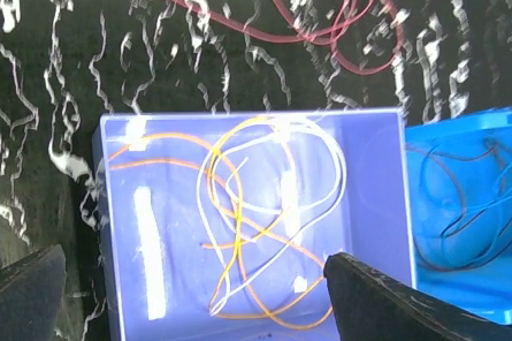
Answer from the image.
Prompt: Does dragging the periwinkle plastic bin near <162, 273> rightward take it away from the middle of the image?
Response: No.

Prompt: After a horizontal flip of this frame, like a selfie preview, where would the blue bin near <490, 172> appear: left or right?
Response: Left.

